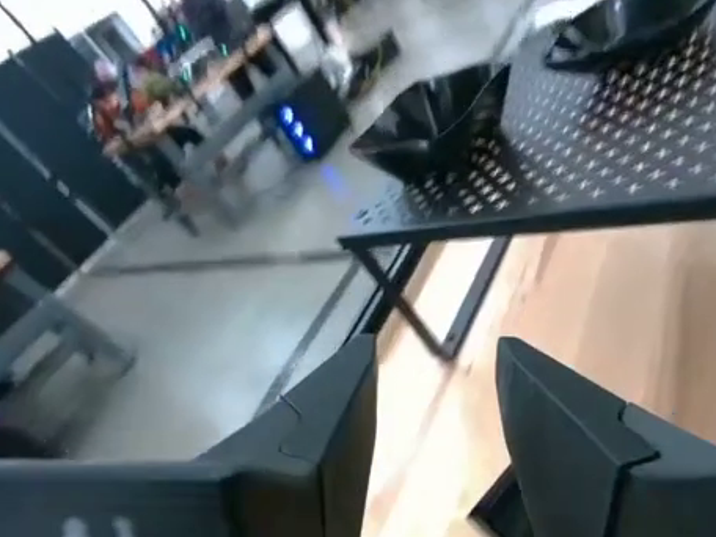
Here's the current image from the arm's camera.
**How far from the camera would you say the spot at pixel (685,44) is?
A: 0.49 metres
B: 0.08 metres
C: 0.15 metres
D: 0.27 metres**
D

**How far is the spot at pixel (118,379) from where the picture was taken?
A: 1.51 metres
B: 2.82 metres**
B

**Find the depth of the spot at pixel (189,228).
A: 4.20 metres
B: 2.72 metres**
A

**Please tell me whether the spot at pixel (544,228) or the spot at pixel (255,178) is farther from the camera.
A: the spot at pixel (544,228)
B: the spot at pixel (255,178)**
B

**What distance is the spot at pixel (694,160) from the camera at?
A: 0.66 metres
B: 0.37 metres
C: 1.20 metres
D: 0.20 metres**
D

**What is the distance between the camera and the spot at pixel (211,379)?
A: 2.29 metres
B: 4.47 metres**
A

